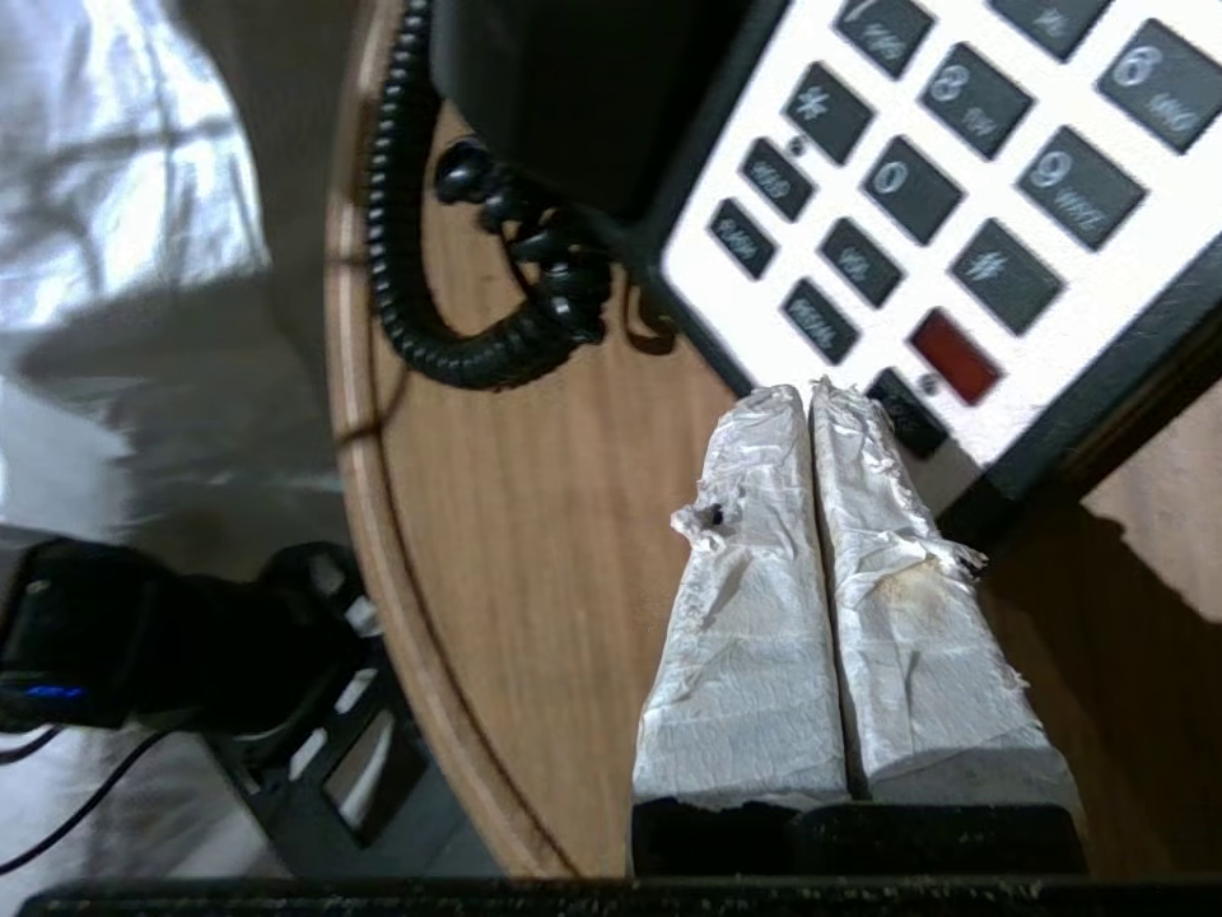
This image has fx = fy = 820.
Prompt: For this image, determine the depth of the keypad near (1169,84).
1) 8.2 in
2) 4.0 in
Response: 2

